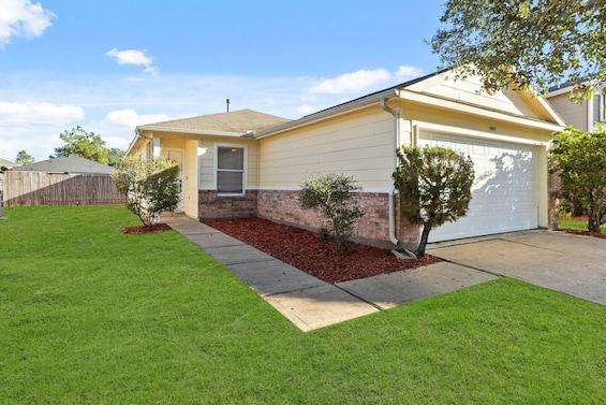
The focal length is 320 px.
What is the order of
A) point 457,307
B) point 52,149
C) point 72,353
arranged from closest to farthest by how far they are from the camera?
1. point 72,353
2. point 457,307
3. point 52,149

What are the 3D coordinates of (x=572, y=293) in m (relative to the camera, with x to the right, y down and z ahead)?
(3.43, 1.16, 4.01)

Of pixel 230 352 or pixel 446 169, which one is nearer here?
pixel 230 352

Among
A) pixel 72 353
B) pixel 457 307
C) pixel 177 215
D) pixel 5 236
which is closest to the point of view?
pixel 72 353

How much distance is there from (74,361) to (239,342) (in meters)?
1.32

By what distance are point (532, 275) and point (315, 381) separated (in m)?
4.17

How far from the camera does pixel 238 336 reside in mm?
3045

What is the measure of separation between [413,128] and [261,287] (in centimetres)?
432

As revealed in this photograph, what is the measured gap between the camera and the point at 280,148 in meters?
10.2

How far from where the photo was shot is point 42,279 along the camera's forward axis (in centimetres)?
471

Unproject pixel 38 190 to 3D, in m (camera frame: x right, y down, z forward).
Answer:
(-14.01, -0.64, 17.03)

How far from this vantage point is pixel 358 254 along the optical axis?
20.5 ft

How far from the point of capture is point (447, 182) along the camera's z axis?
5.54 m

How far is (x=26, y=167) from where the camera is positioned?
23.2 metres

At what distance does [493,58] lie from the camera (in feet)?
17.2

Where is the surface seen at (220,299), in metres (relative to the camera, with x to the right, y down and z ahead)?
(-1.01, 1.19, 3.95)

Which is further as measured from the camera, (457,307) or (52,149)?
(52,149)

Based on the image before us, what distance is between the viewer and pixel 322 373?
2490 millimetres

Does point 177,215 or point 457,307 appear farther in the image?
point 177,215

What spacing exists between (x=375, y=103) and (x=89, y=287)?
18.6 feet

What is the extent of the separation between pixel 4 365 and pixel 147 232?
602 centimetres

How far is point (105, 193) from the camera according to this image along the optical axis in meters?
18.6

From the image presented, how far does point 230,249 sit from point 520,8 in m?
6.61
